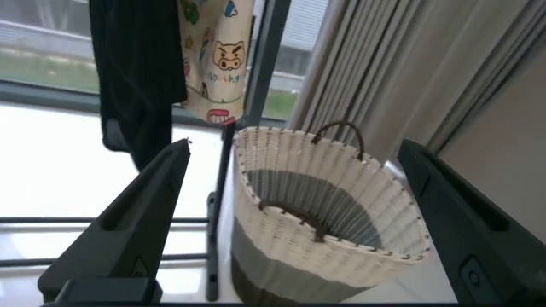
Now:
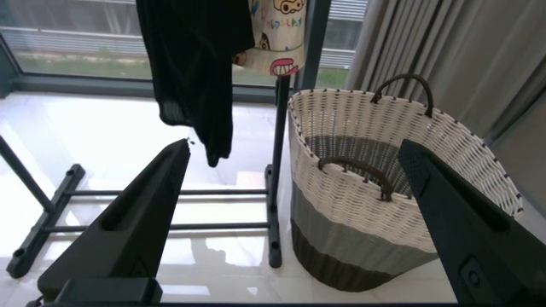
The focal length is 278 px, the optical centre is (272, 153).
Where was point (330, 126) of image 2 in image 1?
[273, 161]
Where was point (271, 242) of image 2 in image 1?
[209, 275]
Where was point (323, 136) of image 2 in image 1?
[266, 170]
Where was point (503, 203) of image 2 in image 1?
[414, 242]
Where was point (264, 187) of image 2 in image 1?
[205, 215]
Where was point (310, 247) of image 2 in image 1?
[249, 282]
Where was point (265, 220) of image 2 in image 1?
[204, 251]
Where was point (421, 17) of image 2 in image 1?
[358, 66]
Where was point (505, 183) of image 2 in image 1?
[417, 225]
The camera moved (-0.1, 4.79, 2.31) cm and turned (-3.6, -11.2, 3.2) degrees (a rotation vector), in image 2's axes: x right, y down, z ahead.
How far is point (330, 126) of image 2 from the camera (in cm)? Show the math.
Same point in image 1: (273, 161)
Lens distortion: small
Corrected for the turn = (273, 161) rotated by (3.6, 11.2, -3.2) degrees = (328, 142)
Shift in y = 142 - 126 = 16 px
Pixels from centre = 142 - 153 = -11 px
Depth = (focal length * move down - pixels from centre * move ahead) / shift = (278 * 4.79 - (-11) * 2.31) / 16 = (1331.62 - (-25.41)) / 16 = 1357.03 / 16 = 84.8 cm
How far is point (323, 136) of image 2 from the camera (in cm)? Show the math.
Same point in image 1: (266, 170)
Lens distortion: small
Corrected for the turn = (266, 170) rotated by (3.6, 11.2, -3.2) degrees = (321, 151)
Shift in y = 151 - 136 = 15 px
Pixels from centre = 151 - 153 = -2 px
Depth = (focal length * move down - pixels from centre * move ahead) / shift = (278 * 4.79 - (-2) * 2.31) / 15 = (1331.62 - (-4.62)) / 15 = 1336.24 / 15 = 89.1 cm
